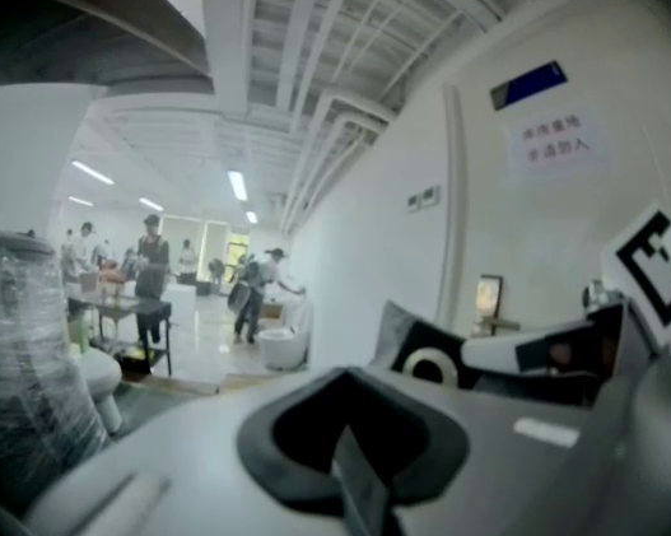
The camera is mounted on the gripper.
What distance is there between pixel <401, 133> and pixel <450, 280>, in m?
0.996 m
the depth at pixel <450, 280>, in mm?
608 mm
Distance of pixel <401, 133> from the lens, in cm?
103.4 cm
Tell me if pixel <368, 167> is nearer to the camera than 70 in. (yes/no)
yes
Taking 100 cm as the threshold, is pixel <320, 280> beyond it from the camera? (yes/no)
yes
